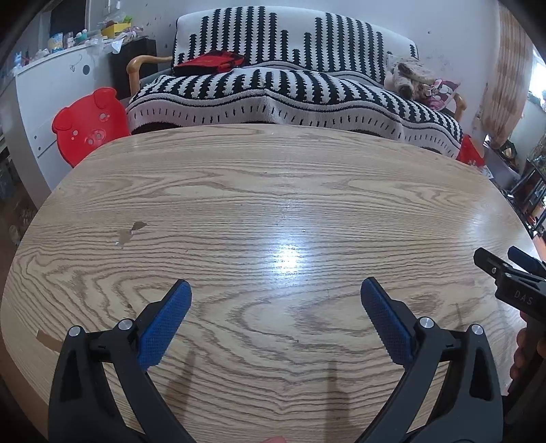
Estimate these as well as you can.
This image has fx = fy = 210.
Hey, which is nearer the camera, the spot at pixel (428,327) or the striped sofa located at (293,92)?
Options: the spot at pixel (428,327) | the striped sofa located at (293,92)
the spot at pixel (428,327)
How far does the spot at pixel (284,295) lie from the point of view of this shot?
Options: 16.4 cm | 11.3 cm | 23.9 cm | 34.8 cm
16.4 cm
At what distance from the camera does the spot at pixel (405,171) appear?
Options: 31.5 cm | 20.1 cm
31.5 cm
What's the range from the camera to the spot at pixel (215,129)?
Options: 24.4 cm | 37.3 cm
37.3 cm
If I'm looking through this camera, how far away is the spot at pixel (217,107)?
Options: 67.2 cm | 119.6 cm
67.2 cm
